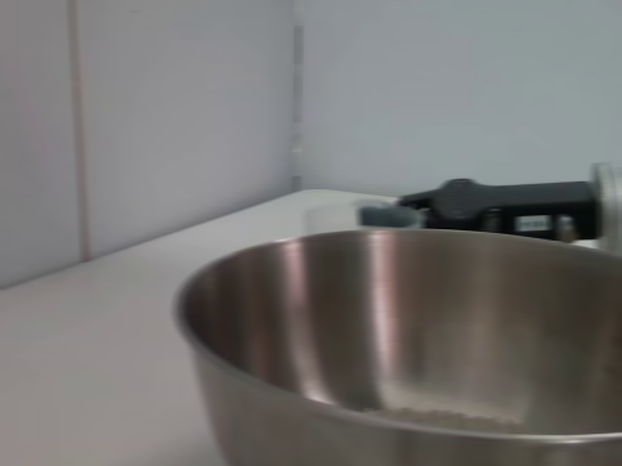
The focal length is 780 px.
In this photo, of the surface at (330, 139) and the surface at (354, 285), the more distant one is the surface at (330, 139).
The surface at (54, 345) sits 0.49 meters from the camera.
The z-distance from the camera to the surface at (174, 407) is 0.41 meters.
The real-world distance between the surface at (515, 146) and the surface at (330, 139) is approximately 0.23 meters.
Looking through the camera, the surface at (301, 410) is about 0.23 meters away.
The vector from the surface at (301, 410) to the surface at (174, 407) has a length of 0.20 meters.
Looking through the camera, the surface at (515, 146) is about 0.87 meters away.
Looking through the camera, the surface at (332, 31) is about 0.94 meters away.
